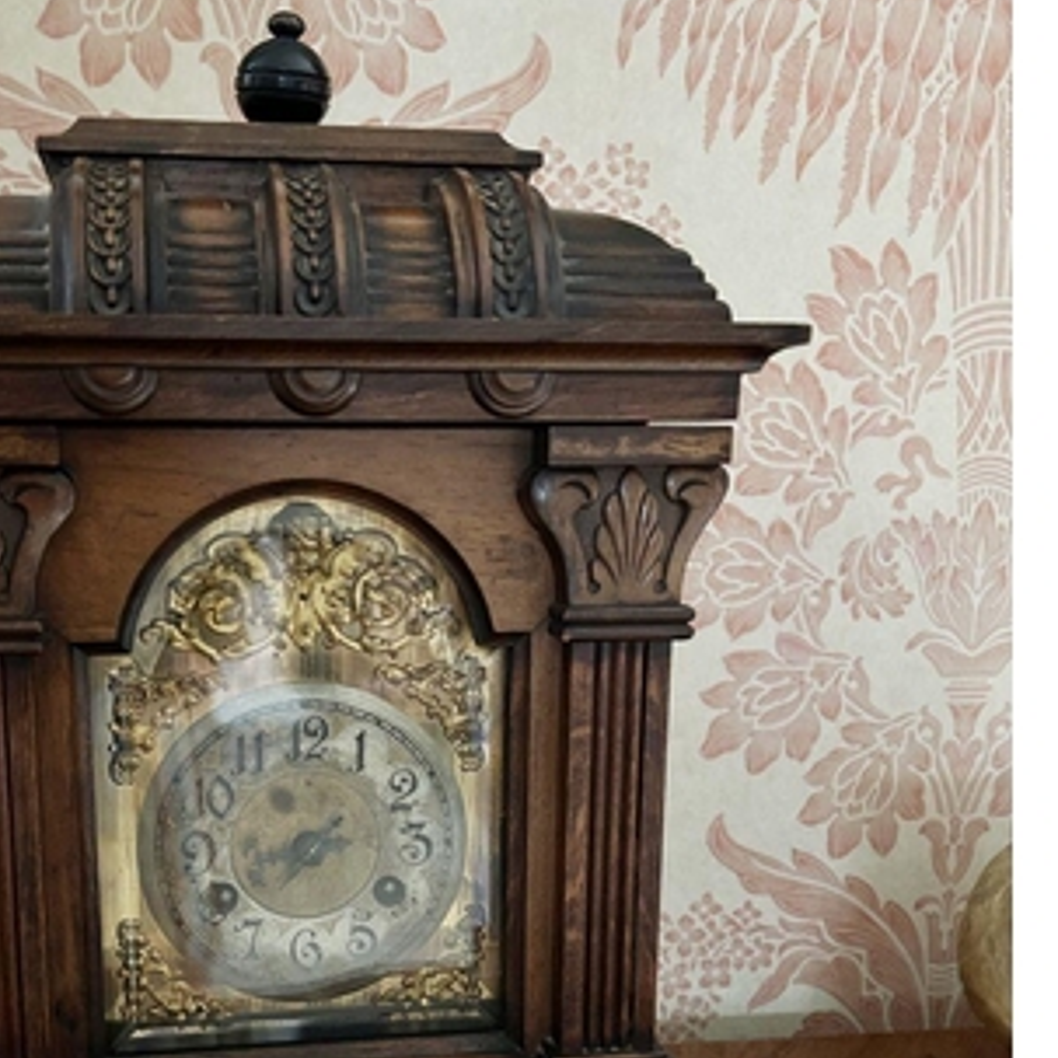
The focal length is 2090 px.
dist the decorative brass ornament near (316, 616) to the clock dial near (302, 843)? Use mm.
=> 71 millimetres
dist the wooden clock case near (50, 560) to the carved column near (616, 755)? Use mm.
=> 184 millimetres
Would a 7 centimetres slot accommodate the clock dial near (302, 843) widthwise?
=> nope
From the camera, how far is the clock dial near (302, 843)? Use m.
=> 0.653 metres
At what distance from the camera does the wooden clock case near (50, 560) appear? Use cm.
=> 61.8 centimetres
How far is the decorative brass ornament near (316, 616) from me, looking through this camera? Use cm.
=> 64.0 centimetres
